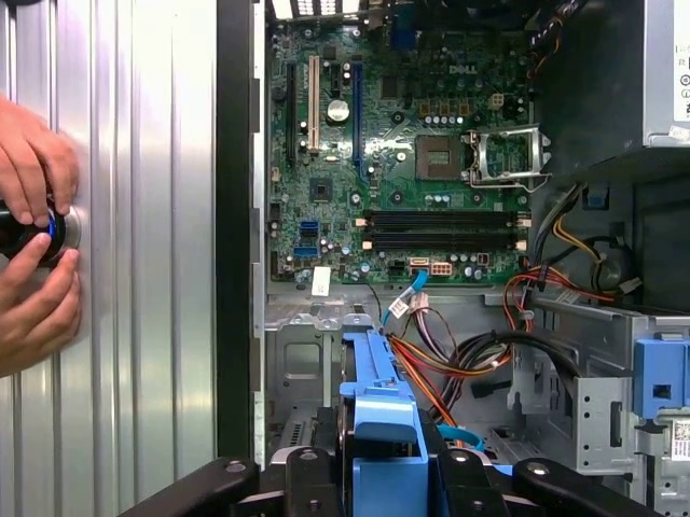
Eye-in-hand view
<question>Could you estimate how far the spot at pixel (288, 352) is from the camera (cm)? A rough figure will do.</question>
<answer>42 cm, roughly.</answer>
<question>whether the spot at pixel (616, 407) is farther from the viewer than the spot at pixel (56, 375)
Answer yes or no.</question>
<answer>no</answer>
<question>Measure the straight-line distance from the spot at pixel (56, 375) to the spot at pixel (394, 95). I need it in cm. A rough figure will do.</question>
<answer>Approximately 43 cm.</answer>
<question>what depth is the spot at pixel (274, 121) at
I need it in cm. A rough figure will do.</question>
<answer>Roughly 40 cm.</answer>
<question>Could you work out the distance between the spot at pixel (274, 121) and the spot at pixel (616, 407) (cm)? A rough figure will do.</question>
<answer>They're about 35 cm apart.</answer>
